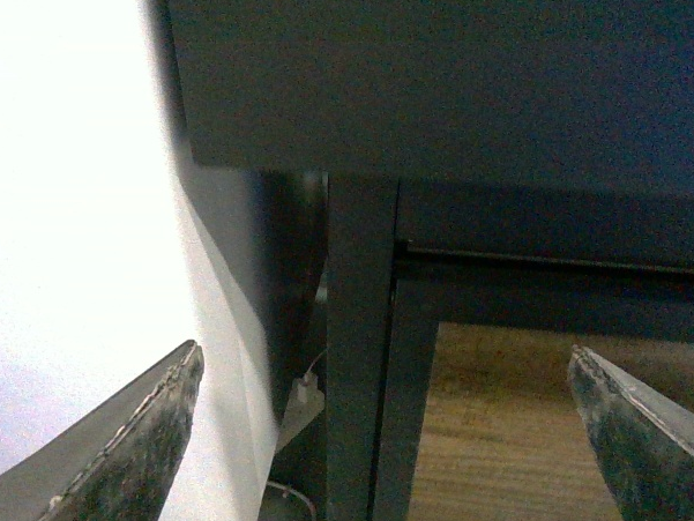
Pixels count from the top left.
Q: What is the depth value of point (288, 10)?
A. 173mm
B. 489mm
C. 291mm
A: A.
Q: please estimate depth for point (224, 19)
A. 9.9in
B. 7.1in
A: B.
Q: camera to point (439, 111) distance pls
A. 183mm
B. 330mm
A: A.
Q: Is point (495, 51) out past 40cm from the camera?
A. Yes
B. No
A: B.
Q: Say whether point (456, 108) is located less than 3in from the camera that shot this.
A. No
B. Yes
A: A.
